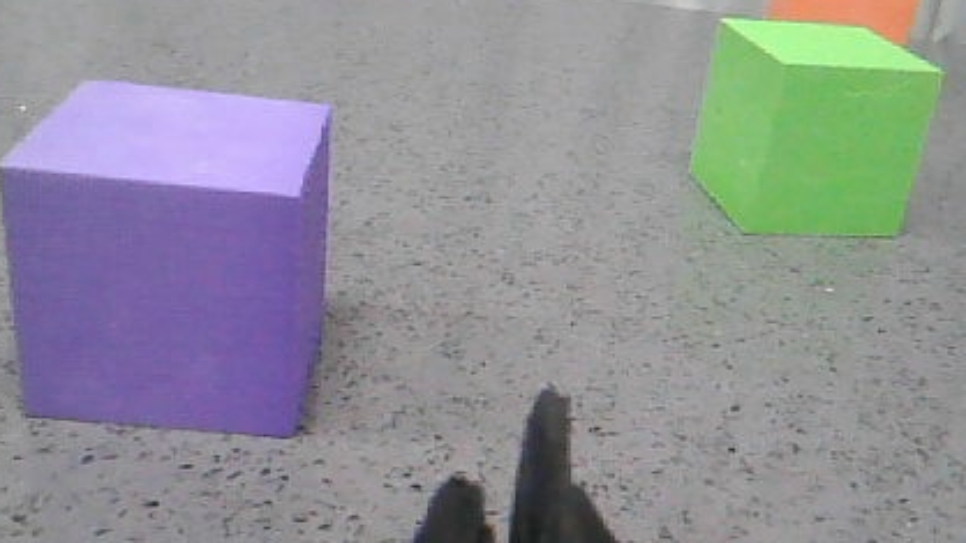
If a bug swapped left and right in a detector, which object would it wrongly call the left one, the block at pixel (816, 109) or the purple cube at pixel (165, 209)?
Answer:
The block
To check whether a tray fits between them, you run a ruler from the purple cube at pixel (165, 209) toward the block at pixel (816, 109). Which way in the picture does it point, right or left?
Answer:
Right
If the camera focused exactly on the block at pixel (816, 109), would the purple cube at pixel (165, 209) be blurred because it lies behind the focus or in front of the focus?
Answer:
In front of the focus
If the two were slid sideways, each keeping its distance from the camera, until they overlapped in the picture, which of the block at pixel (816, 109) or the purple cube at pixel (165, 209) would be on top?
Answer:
The purple cube
